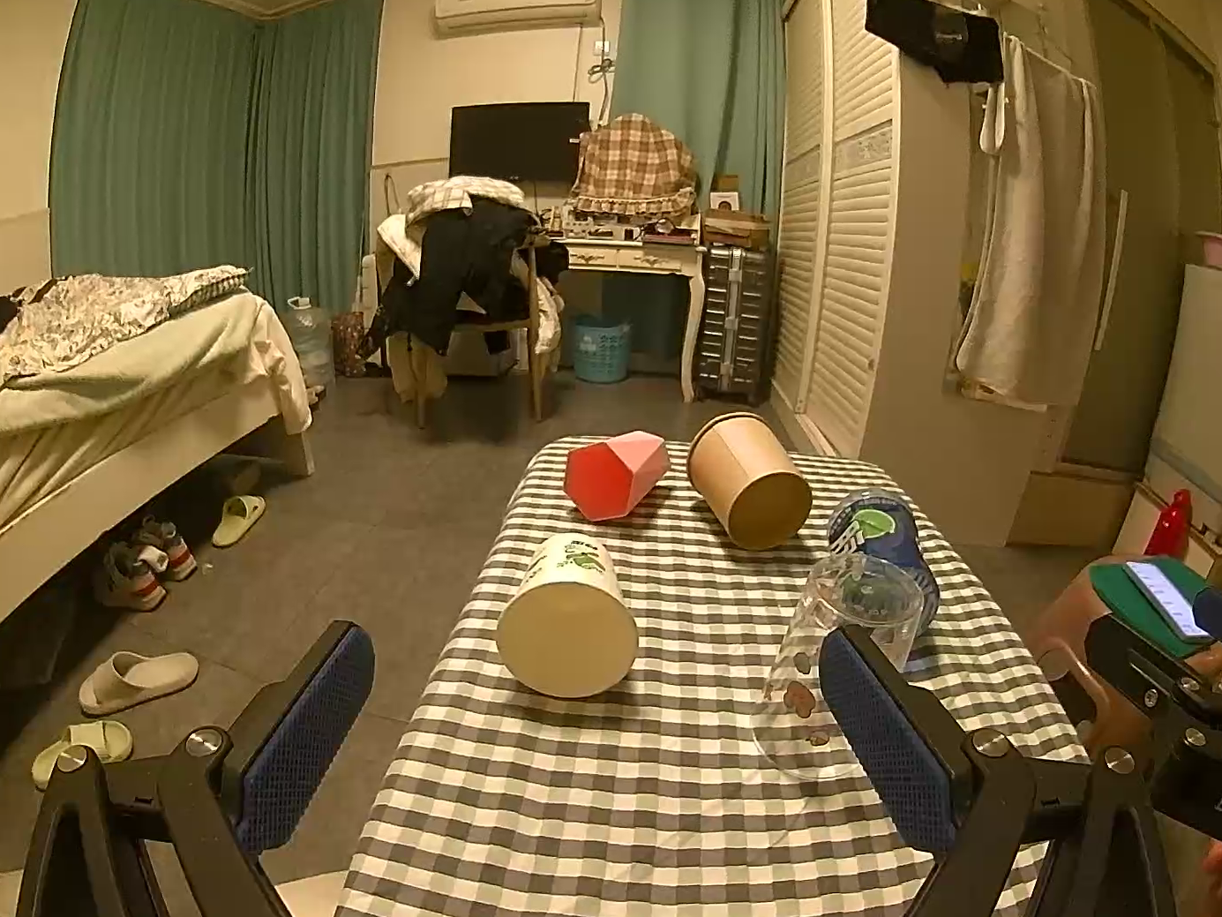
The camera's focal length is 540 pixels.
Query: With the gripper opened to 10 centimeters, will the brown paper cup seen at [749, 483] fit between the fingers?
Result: yes
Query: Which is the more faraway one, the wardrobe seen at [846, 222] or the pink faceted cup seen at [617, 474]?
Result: the wardrobe
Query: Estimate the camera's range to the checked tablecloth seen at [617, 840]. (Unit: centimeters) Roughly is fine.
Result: 19 centimeters
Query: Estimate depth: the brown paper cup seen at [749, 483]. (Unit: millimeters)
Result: 389 millimeters
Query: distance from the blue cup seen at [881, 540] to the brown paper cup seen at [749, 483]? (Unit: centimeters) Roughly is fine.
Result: 11 centimeters
